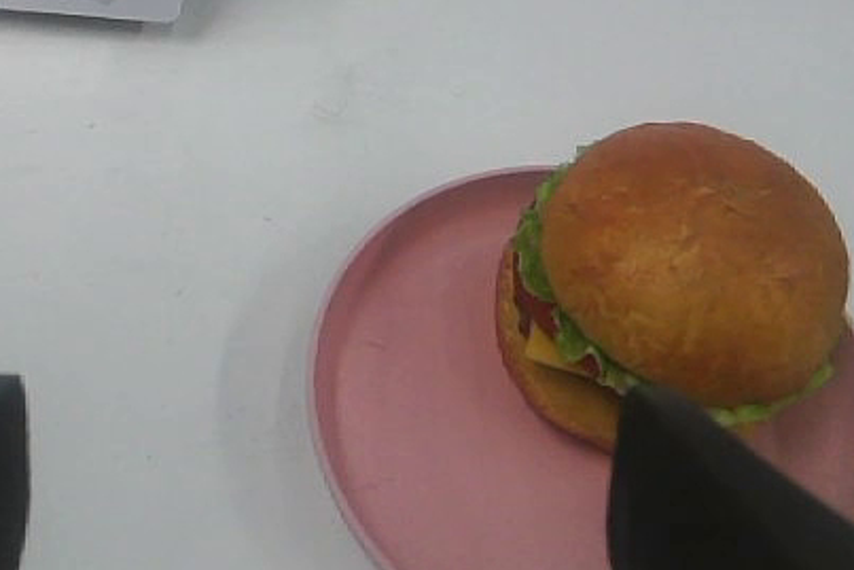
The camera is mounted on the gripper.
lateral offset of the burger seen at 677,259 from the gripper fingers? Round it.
I'd say 11 cm right.
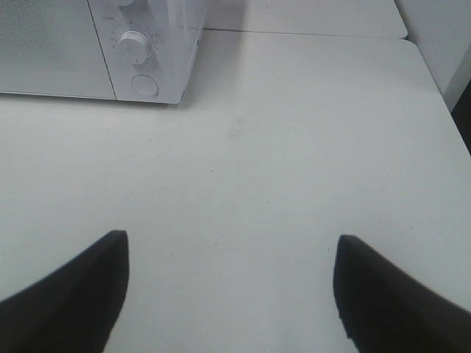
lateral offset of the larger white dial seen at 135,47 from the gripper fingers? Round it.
I'd say 11 cm left.
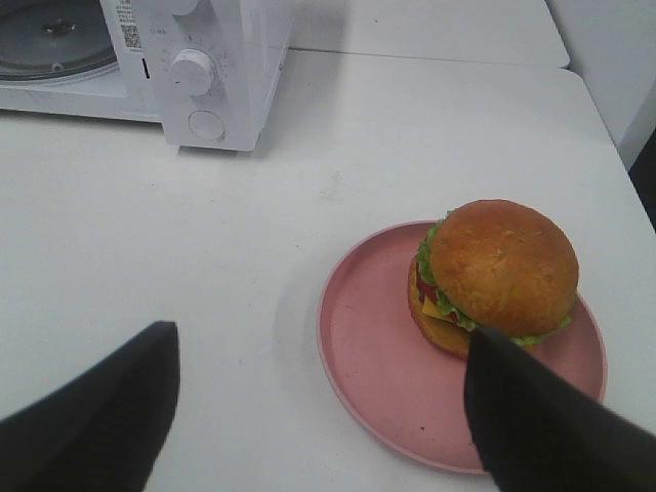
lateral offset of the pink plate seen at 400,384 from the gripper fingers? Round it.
I'd say 6 cm right.
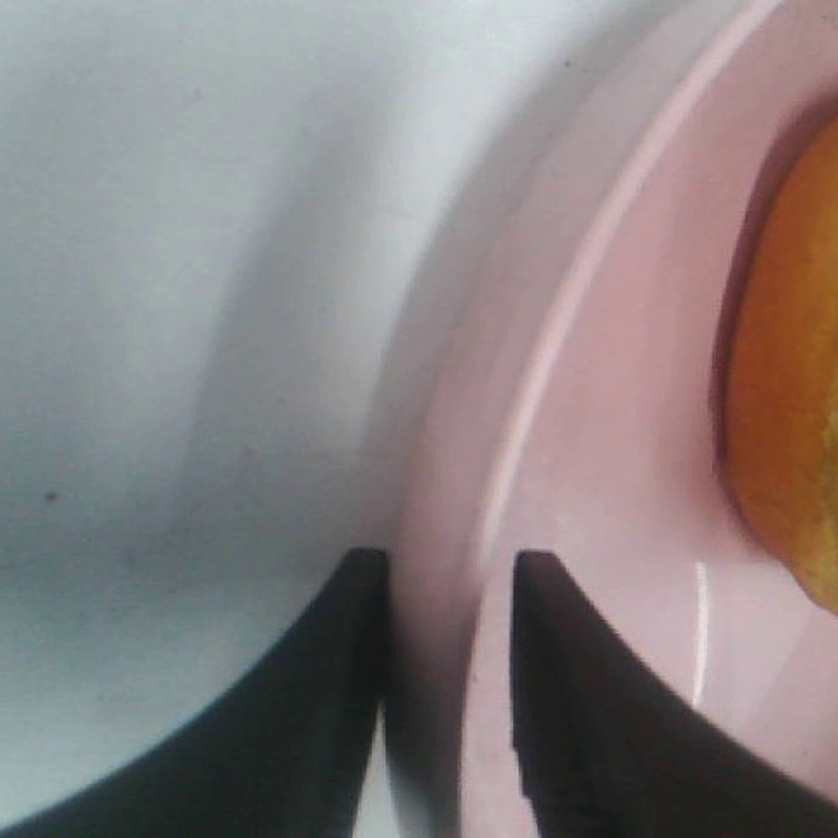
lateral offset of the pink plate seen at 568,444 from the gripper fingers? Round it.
I'd say 2 cm right.
